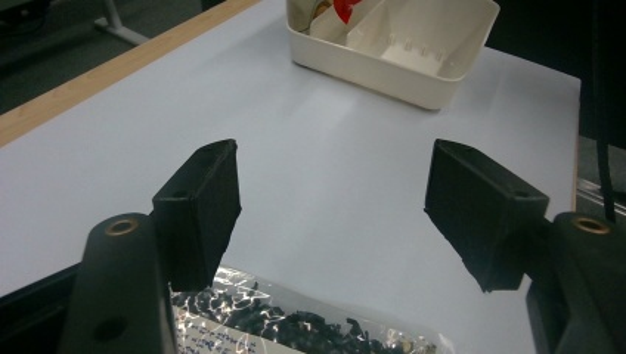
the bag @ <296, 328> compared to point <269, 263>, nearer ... bag @ <296, 328>
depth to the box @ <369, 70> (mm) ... 380
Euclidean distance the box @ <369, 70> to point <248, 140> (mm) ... 167
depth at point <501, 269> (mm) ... 79
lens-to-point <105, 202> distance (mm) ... 278
